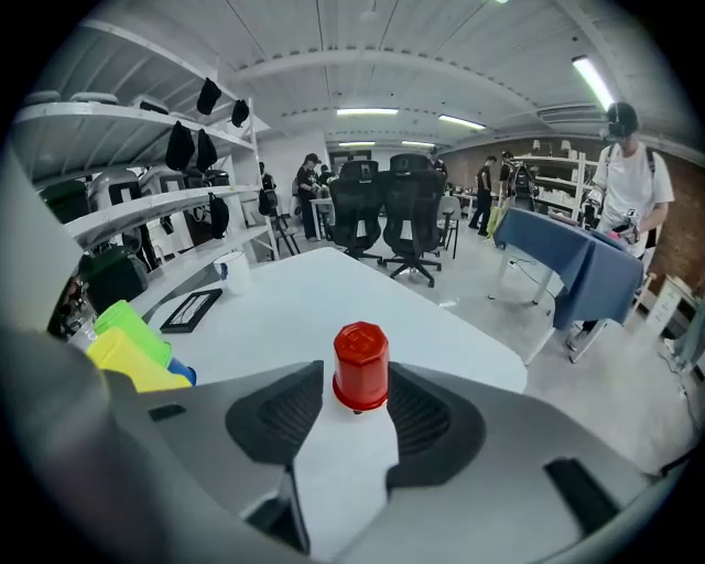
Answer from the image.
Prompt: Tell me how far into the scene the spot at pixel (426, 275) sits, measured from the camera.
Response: Maybe 148.9 cm.

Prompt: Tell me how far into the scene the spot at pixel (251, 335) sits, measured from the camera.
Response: Maybe 25.2 cm.

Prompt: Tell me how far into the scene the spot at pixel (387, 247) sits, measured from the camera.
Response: Maybe 246.0 cm.

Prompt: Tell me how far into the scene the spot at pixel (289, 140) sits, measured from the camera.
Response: Maybe 369.7 cm.

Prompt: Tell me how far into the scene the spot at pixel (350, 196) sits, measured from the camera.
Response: Maybe 126.7 cm.

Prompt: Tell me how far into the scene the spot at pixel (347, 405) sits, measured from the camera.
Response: Maybe 14.8 cm.

